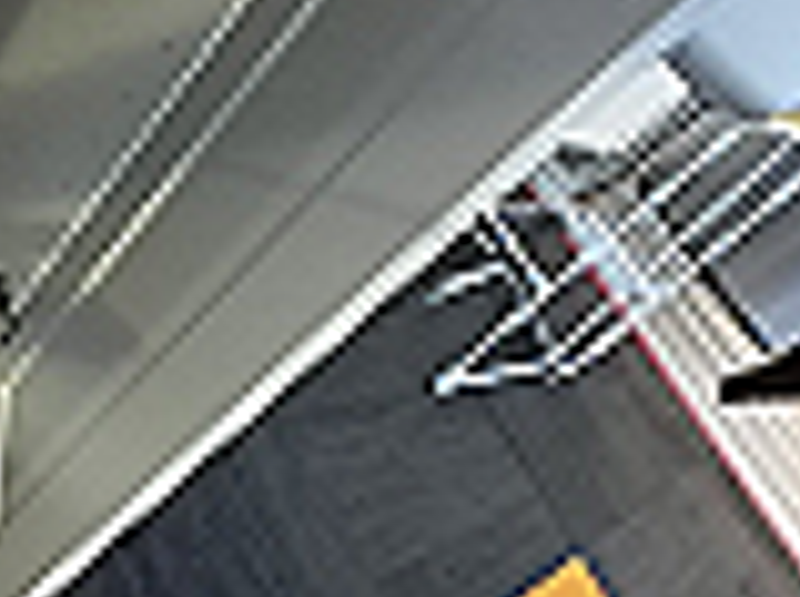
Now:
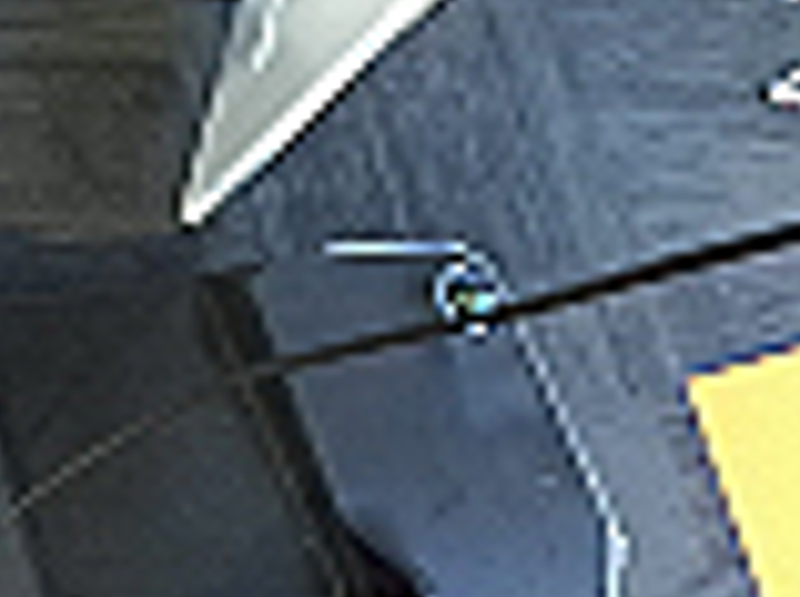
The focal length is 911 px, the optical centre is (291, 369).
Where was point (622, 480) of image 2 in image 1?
out of view
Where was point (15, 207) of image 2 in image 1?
out of view
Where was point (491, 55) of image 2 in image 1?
hidden
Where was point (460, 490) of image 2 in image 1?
out of view
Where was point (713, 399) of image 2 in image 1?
out of view
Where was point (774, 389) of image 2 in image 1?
out of view
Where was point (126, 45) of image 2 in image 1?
out of view
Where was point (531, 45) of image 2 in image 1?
hidden
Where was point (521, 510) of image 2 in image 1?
out of view
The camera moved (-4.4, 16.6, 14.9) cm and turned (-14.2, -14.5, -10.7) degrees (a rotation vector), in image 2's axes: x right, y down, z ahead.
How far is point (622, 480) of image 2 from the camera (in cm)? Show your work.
Match in image 1: out of view, so can't triangulate
Depth by eye ≈ 113.2 cm
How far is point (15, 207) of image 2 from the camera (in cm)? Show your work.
Match in image 1: out of view, so can't triangulate
Depth by eye ≈ 82.6 cm
